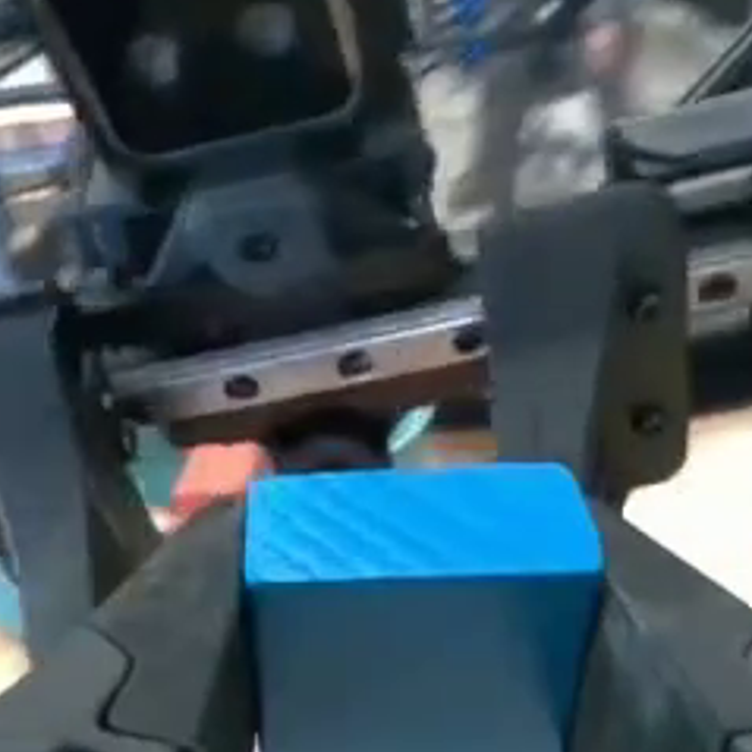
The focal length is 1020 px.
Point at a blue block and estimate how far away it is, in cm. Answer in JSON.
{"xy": [413, 668], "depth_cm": 8.6}
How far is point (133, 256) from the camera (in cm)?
17.5
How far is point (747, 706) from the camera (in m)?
0.065
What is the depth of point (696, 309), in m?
0.162
